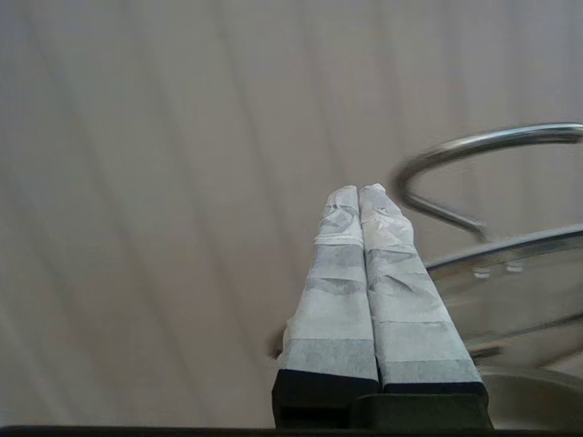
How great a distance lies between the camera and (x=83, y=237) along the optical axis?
39.4 cm

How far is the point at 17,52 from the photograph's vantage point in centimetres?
34.5

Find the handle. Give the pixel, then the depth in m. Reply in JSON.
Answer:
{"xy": [482, 142], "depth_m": 0.206}

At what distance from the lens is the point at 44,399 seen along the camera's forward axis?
1.421 ft

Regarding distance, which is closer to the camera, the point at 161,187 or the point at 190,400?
the point at 161,187

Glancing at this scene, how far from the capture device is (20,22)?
0.340m

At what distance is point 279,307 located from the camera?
44.8 cm

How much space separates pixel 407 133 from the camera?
0.410m

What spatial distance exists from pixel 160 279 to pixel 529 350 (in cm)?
50.4

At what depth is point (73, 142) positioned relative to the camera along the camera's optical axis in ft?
1.213

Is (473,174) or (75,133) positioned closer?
(75,133)

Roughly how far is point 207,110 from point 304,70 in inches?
3.89

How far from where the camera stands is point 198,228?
40.8 centimetres

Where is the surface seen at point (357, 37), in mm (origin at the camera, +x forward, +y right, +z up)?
(376, 64, 173)

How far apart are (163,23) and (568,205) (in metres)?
0.496

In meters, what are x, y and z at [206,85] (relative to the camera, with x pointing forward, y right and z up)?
(0.372, -0.077, 0.122)

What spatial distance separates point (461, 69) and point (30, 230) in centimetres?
45.1
